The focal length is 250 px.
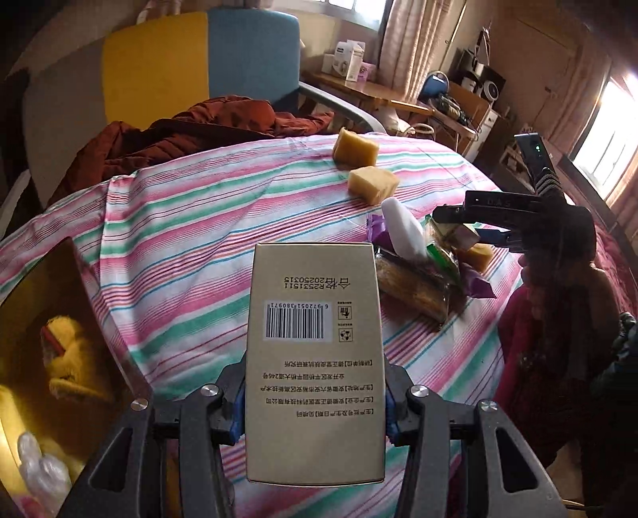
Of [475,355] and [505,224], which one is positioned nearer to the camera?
[505,224]

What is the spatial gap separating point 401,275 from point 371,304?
0.540 feet

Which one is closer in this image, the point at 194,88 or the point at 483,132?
the point at 194,88

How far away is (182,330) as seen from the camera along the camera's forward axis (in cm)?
18.2

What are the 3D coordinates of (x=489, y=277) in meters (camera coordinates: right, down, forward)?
(0.263, 0.000, 0.299)

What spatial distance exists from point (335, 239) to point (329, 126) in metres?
0.53

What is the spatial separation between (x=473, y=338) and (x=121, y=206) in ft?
1.60

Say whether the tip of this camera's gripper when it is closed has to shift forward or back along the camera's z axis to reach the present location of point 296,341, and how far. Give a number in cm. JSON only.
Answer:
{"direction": "back", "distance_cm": 4.5}

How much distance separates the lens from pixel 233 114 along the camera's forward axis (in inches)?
16.91

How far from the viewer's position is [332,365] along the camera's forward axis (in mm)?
83

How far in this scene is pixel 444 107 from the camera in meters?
1.25

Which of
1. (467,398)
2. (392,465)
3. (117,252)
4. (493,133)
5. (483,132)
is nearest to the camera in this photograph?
(392,465)

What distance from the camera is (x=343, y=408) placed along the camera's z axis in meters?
0.08

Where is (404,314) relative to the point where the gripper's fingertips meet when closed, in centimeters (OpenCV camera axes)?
(9.2, 0.2, 10.4)

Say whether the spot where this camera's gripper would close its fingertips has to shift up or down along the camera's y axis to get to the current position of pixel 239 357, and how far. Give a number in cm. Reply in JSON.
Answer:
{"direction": "down", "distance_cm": 2.9}

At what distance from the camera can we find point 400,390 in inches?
3.22

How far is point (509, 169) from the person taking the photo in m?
1.80

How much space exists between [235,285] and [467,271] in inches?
10.05

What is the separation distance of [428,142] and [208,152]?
0.62m

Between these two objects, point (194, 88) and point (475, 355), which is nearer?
point (475, 355)

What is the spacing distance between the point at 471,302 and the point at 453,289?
32mm

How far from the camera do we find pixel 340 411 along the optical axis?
7.7 centimetres

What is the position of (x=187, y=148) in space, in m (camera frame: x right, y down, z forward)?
(-0.254, -0.261, 0.395)

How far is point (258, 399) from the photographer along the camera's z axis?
0.254ft

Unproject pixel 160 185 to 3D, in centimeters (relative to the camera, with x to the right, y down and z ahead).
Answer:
(-22.0, -13.3, 28.4)

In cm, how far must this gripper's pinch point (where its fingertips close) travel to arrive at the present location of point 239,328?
9.0

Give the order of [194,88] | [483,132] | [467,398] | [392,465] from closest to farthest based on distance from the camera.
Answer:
[392,465]
[467,398]
[194,88]
[483,132]
